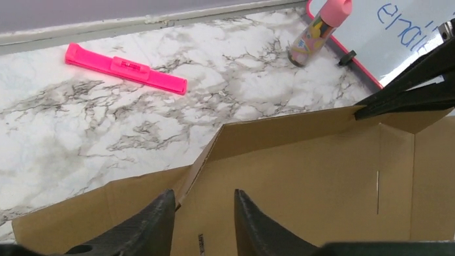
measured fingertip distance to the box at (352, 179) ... 215 mm
